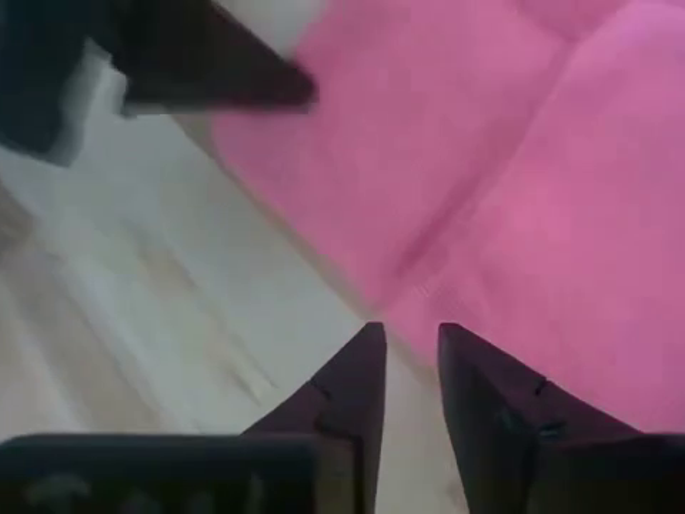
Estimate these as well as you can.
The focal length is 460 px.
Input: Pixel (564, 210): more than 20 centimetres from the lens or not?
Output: no
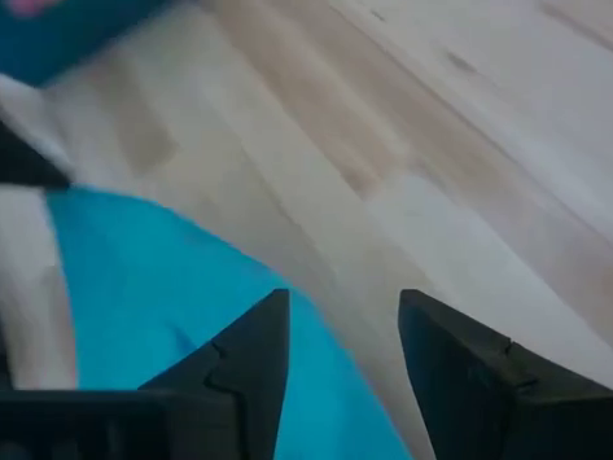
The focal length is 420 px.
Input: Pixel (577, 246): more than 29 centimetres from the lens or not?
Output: no
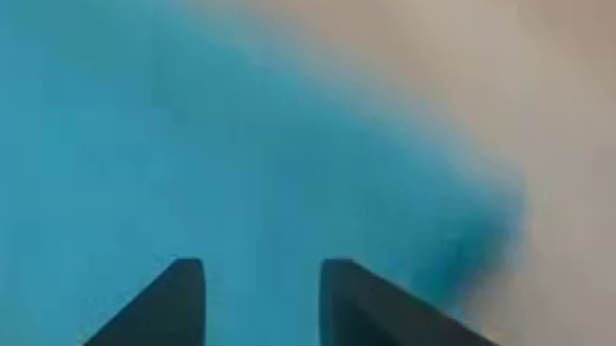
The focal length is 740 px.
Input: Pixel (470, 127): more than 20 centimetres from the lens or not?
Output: no
